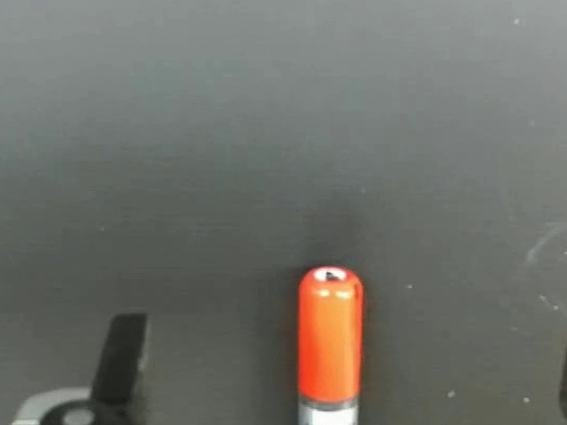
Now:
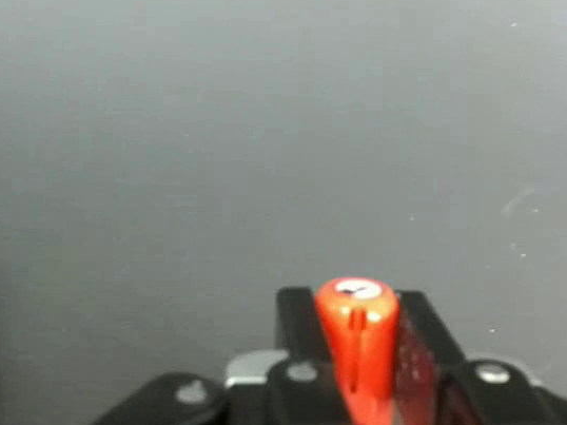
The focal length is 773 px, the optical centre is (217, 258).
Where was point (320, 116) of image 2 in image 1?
[275, 178]
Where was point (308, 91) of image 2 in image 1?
[253, 148]
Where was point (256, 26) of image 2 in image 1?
[169, 74]
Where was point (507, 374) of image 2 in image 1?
on the gripper
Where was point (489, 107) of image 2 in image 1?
[496, 133]
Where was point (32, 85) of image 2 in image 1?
out of view
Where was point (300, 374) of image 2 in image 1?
on the gripper
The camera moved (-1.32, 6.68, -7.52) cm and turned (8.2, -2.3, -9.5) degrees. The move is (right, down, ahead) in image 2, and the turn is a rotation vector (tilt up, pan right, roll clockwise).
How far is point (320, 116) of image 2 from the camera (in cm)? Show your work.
In image 1: (275, 178)
Lens distortion: small
With the camera's turn undone = (275, 178) rotated by (-8.2, 2.3, 9.5) degrees = (309, 302)
Disparity in y = 302 - 116 = 186 px
Pixels from centre = 302 - 258 = 44 px
Depth = (focal length · move down - pixels from centre · move ahead) / disparity = (773 · 6.68 - 44 · (-7.52)) / 186 = (5163.64 - (-330.88)) / 186 = 5494.52 / 186 = 29.5 cm
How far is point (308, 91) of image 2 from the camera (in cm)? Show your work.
In image 1: (253, 148)
Lens distortion: small
With the camera's turn undone = (253, 148) rotated by (-8.2, 2.3, 9.5) degrees = (292, 269)
Disparity in y = 269 - 91 = 178 px
Pixels from centre = 269 - 258 = 11 px
Depth = (focal length · move down - pixels from centre · move ahead) / disparity = (773 · 6.68 - 11 · (-7.52)) / 178 = (5163.64 - (-82.72)) / 178 = 5246.36 / 178 = 29.5 cm
